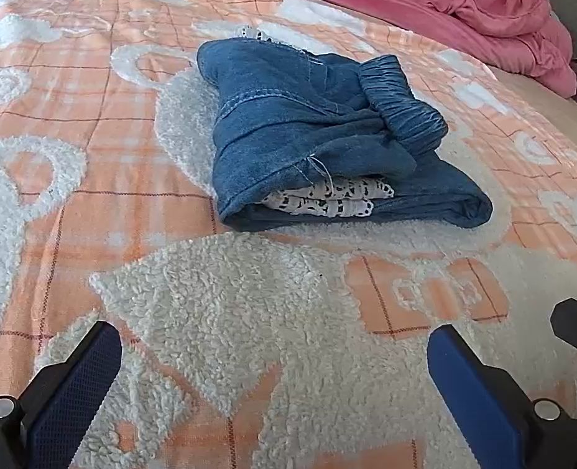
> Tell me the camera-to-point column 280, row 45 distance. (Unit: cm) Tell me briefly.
26cm from the camera.
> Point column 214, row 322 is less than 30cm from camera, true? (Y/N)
Y
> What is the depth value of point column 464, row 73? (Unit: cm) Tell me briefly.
Maybe 59cm.
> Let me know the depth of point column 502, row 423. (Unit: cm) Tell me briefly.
Looks like 6cm.
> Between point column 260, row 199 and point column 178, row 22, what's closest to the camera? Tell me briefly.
I'd say point column 260, row 199.
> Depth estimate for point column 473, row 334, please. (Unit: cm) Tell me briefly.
Looks like 18cm.
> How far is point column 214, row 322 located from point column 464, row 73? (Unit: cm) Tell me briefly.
Around 64cm, point to point.
